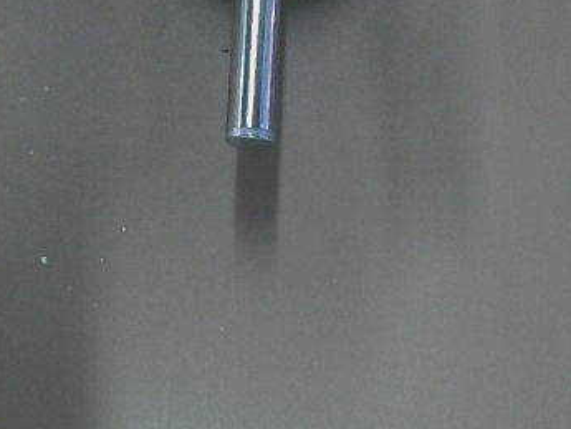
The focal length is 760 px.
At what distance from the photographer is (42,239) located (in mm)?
330

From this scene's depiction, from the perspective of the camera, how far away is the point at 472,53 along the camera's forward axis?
0.346 metres

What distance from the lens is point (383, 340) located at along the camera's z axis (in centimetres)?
33.8

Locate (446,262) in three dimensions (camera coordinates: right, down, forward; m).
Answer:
(0.071, 0.021, 0.341)

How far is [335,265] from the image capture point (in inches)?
13.32

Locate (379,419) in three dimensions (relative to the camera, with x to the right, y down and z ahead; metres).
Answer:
(0.042, 0.091, 0.336)

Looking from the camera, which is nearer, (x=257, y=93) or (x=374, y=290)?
(x=257, y=93)

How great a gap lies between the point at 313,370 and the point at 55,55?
0.179 meters

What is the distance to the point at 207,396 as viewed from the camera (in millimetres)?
332

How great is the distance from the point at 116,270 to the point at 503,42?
0.650ft

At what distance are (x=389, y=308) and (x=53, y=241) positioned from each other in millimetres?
151

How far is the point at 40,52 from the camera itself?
0.334 m

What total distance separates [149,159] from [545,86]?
0.177 m

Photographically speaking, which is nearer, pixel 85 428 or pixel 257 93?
pixel 257 93

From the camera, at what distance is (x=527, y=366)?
341 millimetres

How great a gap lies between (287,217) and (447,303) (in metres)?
0.081

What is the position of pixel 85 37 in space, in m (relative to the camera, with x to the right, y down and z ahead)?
(-0.088, -0.077, 0.336)

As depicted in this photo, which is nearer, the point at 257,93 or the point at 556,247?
the point at 257,93

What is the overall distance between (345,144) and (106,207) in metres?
0.108

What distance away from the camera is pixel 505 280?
343 mm

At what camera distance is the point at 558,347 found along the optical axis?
343 mm
